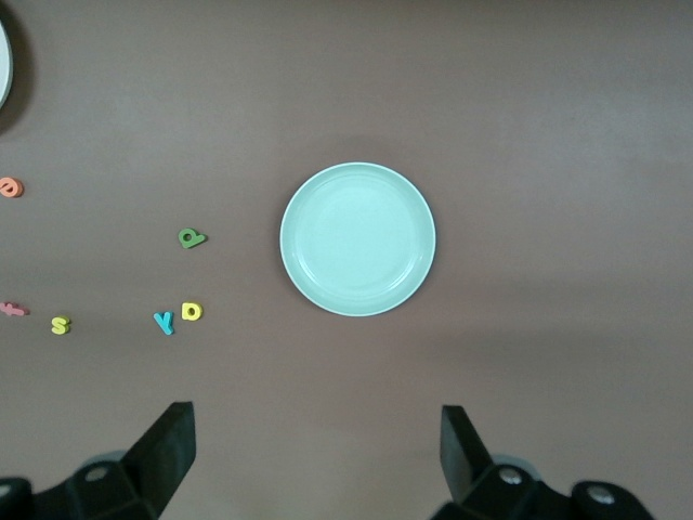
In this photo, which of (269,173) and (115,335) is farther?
(115,335)

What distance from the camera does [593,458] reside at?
1.993ft

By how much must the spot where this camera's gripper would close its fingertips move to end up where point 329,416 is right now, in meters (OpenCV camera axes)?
(-0.017, 0.164, 0.439)

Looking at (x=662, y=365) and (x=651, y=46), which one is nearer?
(x=651, y=46)

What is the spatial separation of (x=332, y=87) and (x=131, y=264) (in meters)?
0.358

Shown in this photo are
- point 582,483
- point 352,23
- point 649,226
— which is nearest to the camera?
point 582,483

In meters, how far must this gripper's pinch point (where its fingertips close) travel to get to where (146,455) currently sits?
0.067

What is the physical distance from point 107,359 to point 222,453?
0.215 metres

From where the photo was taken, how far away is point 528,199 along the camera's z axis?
54.6 cm

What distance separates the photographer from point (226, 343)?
58.7 cm

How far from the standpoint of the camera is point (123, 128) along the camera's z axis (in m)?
0.537

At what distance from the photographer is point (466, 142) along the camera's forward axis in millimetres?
534

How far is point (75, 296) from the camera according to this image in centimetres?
57.7

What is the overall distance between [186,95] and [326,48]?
186 mm

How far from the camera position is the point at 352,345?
58.4 cm

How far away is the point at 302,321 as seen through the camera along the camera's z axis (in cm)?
57.9

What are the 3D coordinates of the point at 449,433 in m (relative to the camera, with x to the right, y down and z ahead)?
(0.032, 0.055, 0.134)

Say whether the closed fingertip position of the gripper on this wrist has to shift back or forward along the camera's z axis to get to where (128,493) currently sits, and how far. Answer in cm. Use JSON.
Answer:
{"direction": "back", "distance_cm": 6.2}

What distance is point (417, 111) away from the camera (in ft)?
1.733

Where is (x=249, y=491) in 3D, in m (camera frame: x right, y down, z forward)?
(-0.150, 0.346, 0.627)

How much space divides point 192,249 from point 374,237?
0.804 ft

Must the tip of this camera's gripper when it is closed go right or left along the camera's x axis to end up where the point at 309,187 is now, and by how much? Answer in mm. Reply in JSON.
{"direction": "left", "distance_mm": 39}

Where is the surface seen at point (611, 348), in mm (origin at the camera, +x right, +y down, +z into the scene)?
(365, 121, 579)

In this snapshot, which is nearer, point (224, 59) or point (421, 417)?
point (224, 59)

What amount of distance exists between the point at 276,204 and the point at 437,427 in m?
0.389

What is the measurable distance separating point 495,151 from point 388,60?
6.98 inches

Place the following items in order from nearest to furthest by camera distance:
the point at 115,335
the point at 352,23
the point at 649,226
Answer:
the point at 352,23 < the point at 649,226 < the point at 115,335
